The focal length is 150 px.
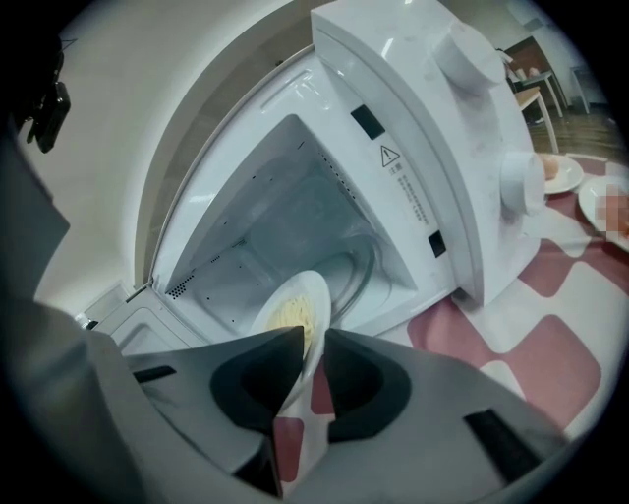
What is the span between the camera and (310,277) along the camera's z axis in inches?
6.22

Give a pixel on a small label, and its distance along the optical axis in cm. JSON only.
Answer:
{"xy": [391, 165], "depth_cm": 7.9}

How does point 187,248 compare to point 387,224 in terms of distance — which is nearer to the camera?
point 387,224

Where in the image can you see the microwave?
(432, 118)

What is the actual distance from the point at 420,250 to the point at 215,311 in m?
0.310

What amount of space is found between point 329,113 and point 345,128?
1.4 cm

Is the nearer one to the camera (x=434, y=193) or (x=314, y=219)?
(x=434, y=193)

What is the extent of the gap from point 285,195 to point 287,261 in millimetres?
177

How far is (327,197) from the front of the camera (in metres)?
0.329

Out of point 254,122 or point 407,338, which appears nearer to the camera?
point 254,122

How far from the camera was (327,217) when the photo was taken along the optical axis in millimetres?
349

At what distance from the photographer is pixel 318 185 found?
317 millimetres

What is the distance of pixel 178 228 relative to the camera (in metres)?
0.112

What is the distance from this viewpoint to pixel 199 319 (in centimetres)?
18.4

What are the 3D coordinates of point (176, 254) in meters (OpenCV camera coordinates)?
(-0.147, 0.004, 0.124)

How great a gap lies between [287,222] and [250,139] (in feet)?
0.934

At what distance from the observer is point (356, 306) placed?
161 millimetres

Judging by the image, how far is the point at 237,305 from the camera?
28.1cm

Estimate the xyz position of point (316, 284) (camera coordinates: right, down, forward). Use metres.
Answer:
(0.003, 0.034, 0.145)
